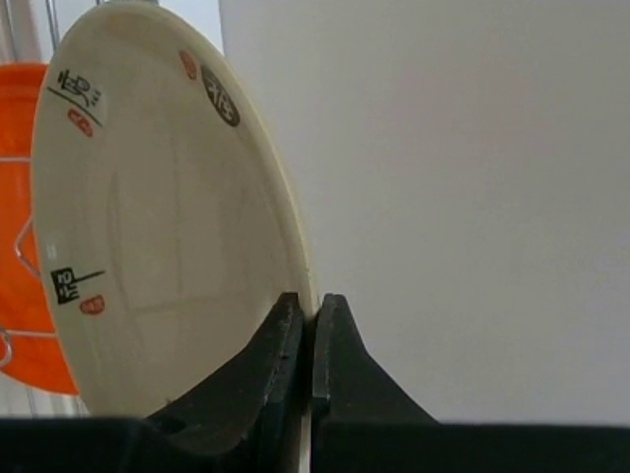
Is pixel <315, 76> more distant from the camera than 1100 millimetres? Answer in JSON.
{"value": false}
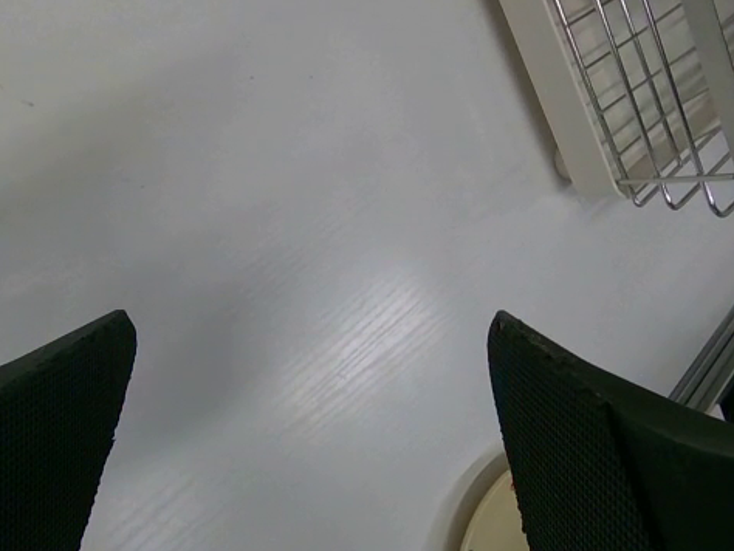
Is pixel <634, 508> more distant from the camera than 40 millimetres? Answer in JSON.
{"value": true}
